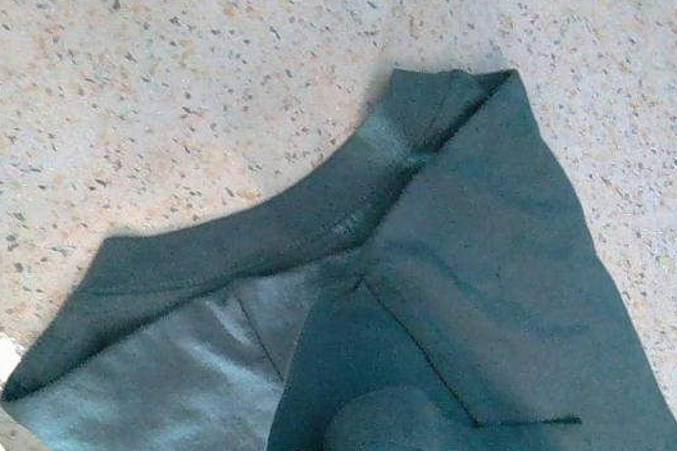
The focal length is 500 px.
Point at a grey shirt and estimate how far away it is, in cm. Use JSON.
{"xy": [471, 287], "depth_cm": 21.4}
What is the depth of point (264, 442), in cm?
20.5
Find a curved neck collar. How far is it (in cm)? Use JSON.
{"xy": [318, 223], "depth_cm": 21.3}
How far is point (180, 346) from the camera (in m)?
0.20
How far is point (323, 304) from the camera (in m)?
0.20
